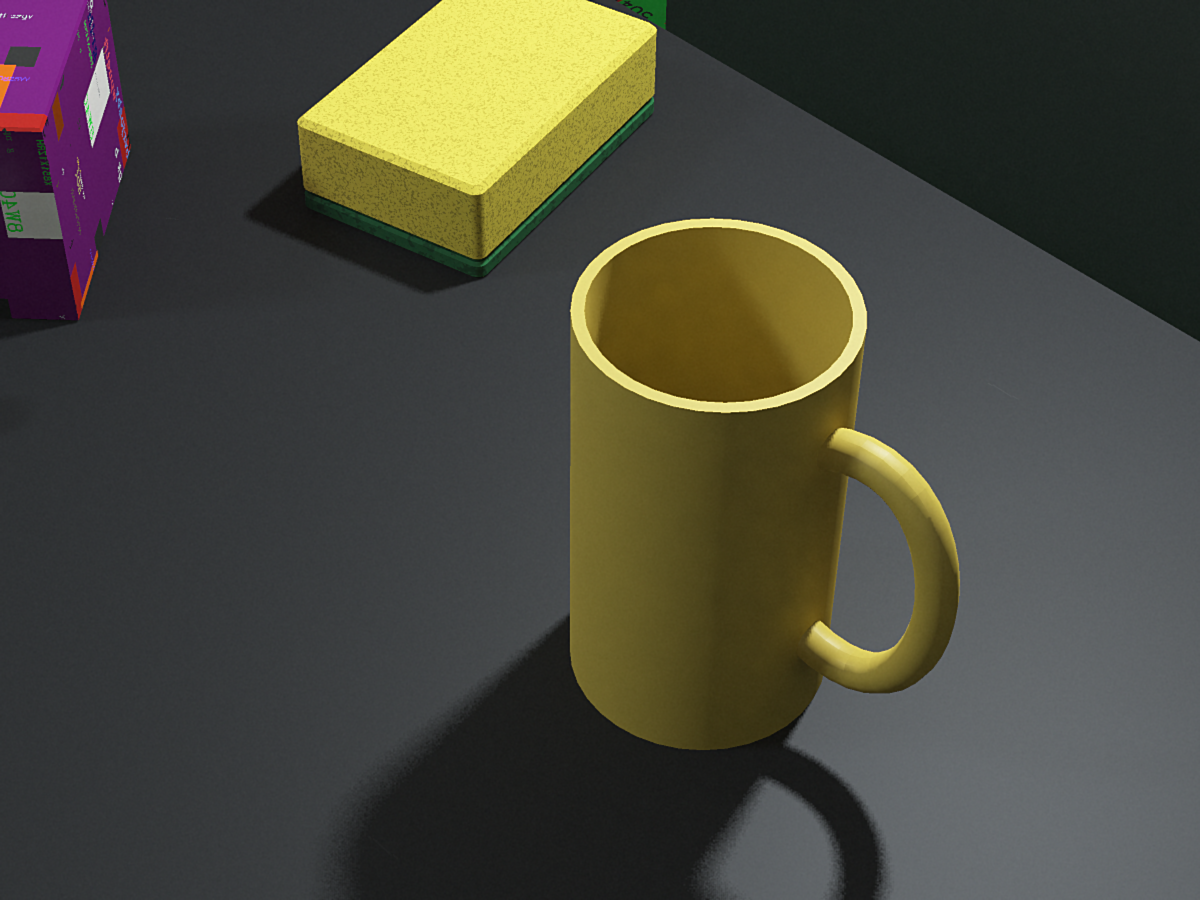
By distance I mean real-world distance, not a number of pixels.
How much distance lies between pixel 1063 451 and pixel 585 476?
0.584 feet

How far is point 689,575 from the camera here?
52.4 cm

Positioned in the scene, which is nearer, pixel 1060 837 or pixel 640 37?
pixel 1060 837

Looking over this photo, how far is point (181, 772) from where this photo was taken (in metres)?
0.561

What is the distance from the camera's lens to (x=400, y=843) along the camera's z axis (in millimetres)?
547

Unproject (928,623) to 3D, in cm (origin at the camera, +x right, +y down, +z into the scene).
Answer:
(7.4, 3.9, 51.6)

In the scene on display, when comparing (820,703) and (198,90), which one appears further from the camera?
(198,90)

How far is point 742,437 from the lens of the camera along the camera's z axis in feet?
1.620

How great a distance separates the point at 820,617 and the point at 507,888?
99mm

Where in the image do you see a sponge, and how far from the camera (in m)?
(477,124), 0.695 m

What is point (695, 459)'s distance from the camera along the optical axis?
499 mm

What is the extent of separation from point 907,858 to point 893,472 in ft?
0.338

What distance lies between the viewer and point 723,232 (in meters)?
0.534

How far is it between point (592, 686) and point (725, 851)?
55 millimetres

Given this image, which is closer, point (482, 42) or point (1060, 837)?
point (1060, 837)

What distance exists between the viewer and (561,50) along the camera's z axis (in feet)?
2.374

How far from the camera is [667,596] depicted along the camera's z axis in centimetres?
53.1

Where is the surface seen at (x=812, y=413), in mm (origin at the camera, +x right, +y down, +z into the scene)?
(46, -8, 498)
